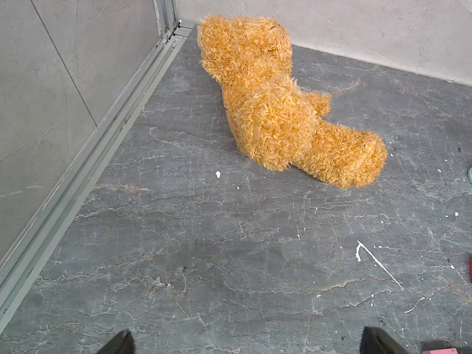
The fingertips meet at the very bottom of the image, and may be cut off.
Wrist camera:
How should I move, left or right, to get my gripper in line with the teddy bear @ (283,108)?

Right.

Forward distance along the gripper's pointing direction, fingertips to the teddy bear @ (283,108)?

About 15.6 centimeters.

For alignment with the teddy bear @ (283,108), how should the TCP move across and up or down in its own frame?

Right by 2.6 centimeters, up by 5.5 centimeters.

